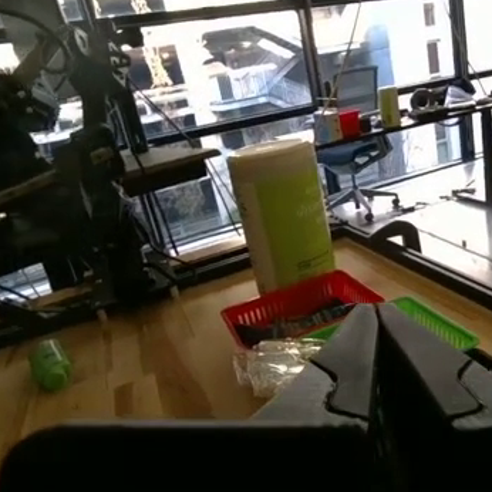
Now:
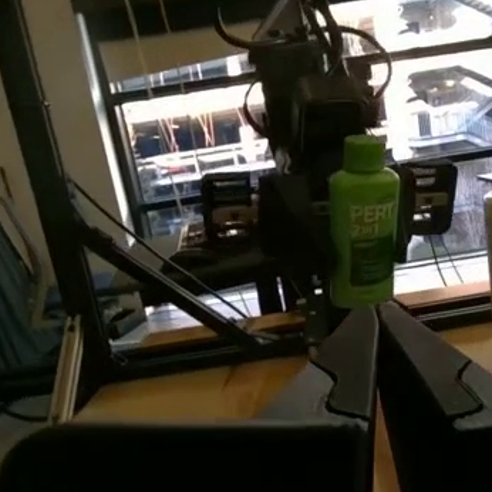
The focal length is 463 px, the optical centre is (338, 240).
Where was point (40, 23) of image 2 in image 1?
out of view
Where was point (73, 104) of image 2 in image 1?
out of view
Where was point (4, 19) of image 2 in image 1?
out of view
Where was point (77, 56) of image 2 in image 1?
out of view
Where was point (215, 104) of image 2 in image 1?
out of view
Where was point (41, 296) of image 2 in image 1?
out of view
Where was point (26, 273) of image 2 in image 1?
out of view
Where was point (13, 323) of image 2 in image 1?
out of view
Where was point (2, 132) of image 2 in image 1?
out of view
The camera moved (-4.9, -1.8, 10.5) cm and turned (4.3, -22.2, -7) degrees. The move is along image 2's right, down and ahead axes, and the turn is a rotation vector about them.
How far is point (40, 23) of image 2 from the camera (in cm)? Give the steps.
Same point in image 1: out of view, so can't triangulate
Depth ≈ 272.3 cm
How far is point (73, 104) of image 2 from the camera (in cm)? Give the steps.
Same point in image 1: out of view, so can't triangulate
Depth ≈ 283.5 cm
